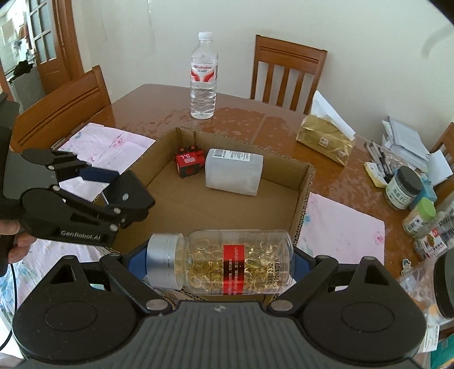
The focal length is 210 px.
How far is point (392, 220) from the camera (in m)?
0.328
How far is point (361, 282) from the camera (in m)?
0.061
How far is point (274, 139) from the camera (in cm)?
46.7
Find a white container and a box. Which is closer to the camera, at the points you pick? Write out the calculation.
White container: at (229, 171), depth: about 30.7 cm
Box: at (317, 133), depth: about 41.5 cm
Comparison: 30.7 < 41.5
Closer: white container
